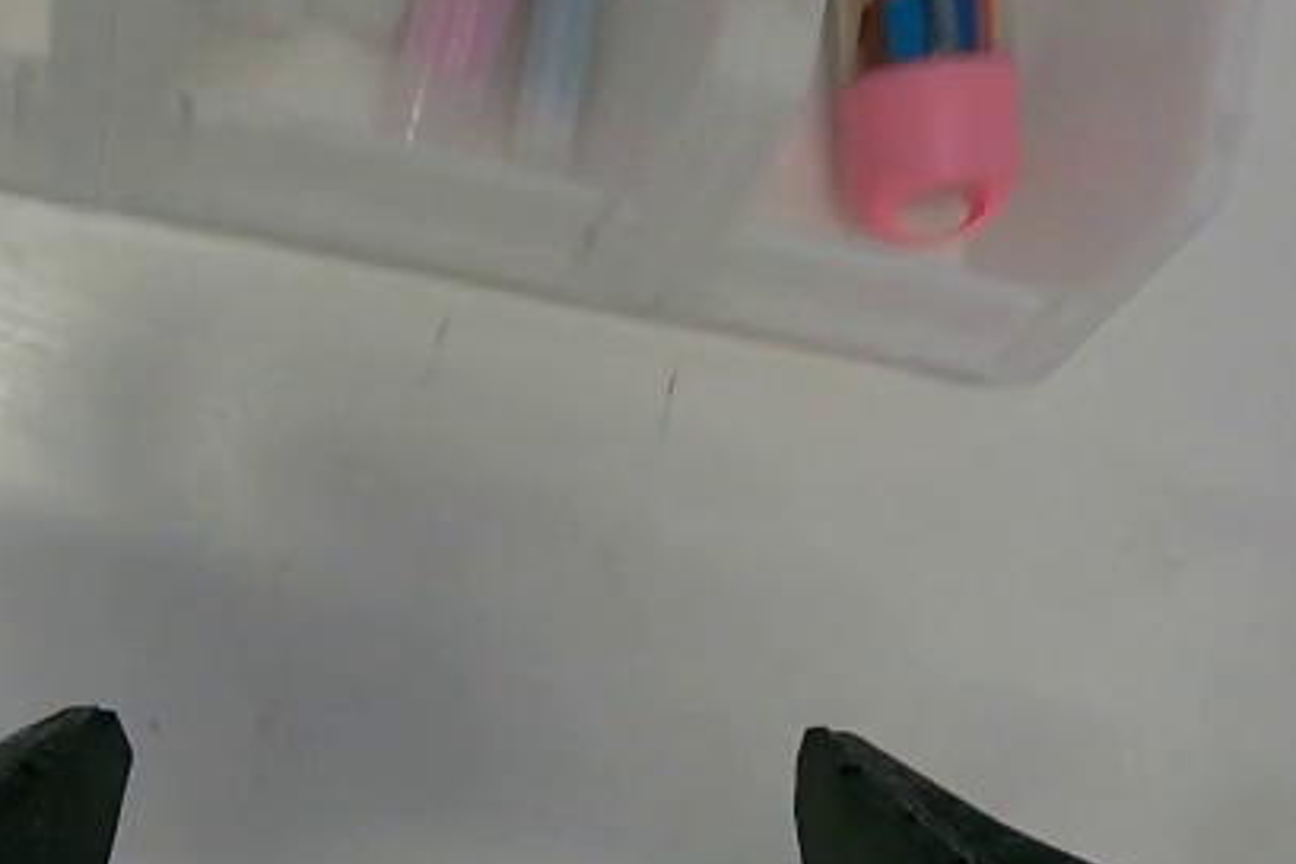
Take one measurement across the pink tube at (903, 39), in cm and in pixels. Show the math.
True size ≈ 3.7 cm
Edges: (840, 39), (999, 39)
Apparent size = 999 - 840 = 159 px
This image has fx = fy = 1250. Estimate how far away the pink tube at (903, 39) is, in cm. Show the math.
Depth = focal length × true size / apparent size = 1250 × 3.7 / 159 = 29.1 cm
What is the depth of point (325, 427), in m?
0.31
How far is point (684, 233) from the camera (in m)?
0.28
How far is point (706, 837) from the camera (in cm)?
35.7
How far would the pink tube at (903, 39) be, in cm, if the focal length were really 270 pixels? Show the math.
Depth = focal length × true size / apparent size = 270 × 3.7 / 159 = 6.3 cm
